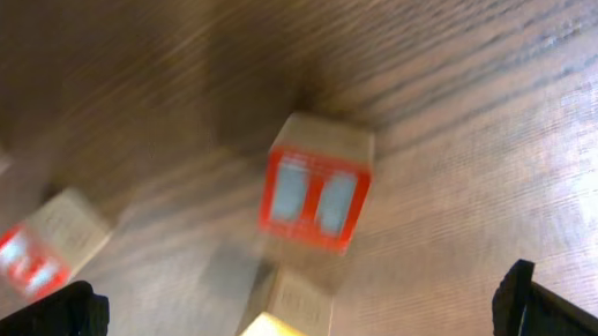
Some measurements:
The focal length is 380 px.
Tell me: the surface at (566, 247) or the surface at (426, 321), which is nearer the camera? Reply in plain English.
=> Between the surface at (566, 247) and the surface at (426, 321), the one closer to the camera is the surface at (566, 247).
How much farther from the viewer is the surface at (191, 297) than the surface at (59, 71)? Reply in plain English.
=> The range offset of the surface at (191, 297) beyond the surface at (59, 71) is 4.5 cm.
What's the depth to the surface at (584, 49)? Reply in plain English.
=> From the lens, the surface at (584, 49) is about 10.9 cm away.
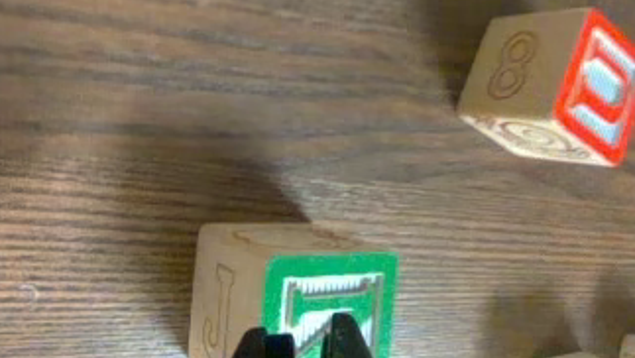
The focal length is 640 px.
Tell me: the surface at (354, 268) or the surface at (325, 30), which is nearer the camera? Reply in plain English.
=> Between the surface at (354, 268) and the surface at (325, 30), the one closer to the camera is the surface at (354, 268).
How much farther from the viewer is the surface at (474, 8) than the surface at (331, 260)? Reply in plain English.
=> The range offset of the surface at (474, 8) beyond the surface at (331, 260) is 5.2 cm.
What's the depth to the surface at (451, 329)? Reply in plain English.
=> From the lens, the surface at (451, 329) is about 18.2 cm away.
